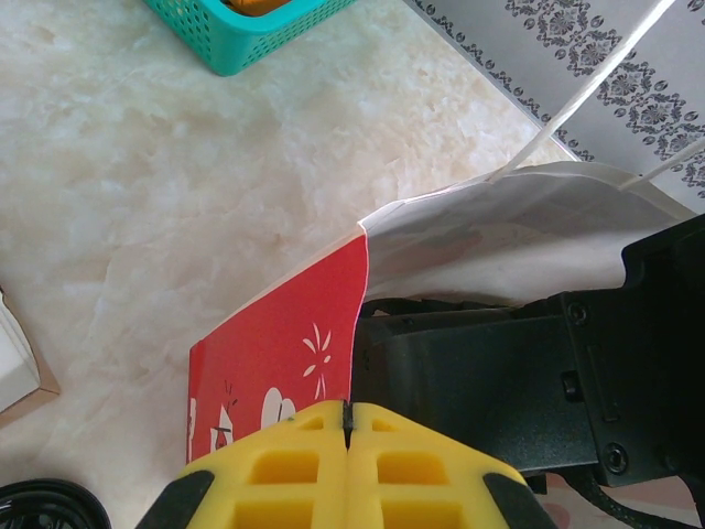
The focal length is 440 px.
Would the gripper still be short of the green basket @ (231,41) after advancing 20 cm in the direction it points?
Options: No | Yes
Yes
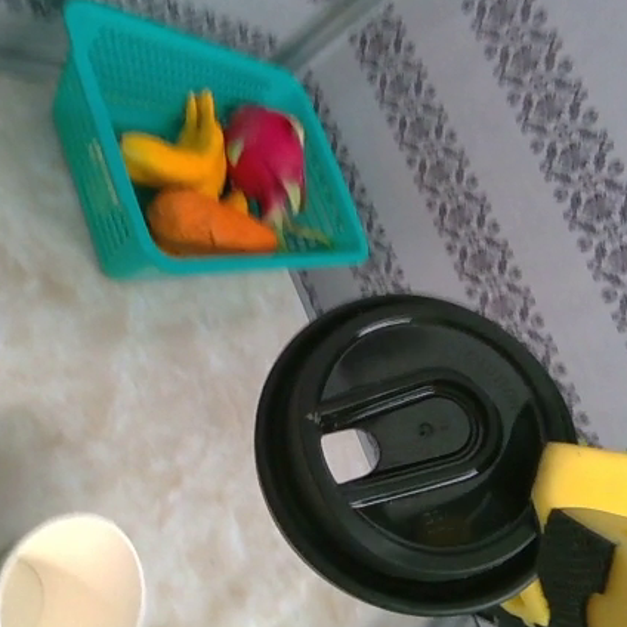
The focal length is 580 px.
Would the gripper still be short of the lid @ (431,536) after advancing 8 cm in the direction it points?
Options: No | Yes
No
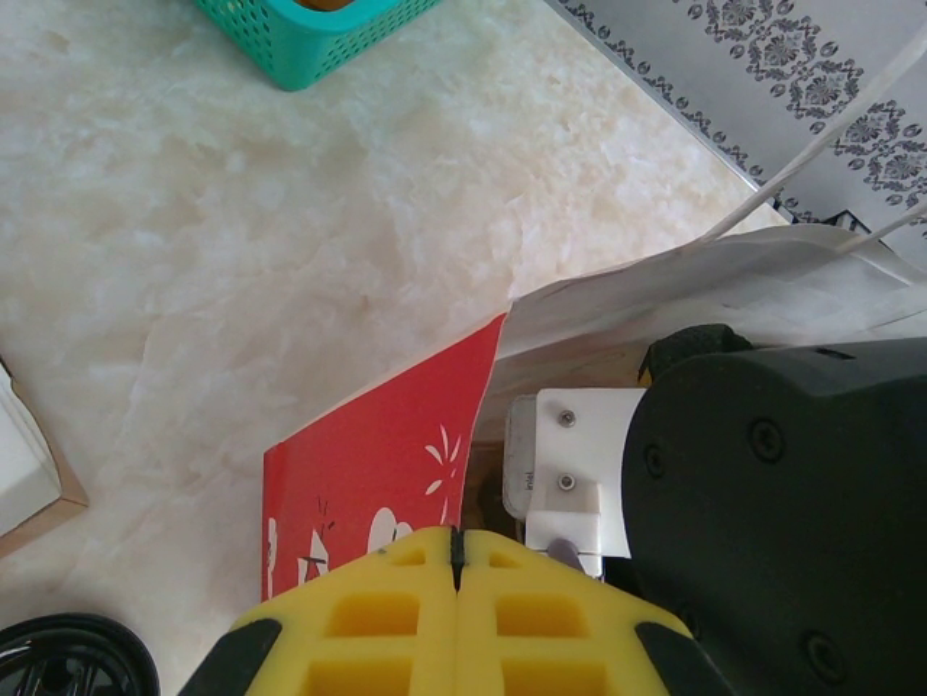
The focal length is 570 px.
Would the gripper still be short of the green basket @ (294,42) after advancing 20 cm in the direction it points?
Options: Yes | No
Yes
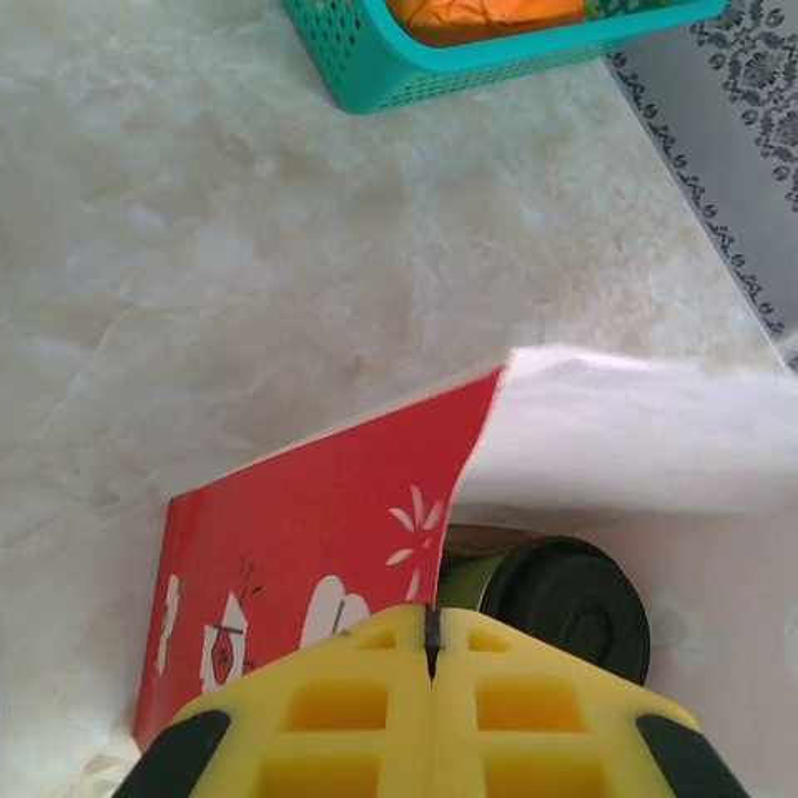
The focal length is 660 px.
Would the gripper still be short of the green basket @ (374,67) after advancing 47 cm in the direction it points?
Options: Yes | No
No
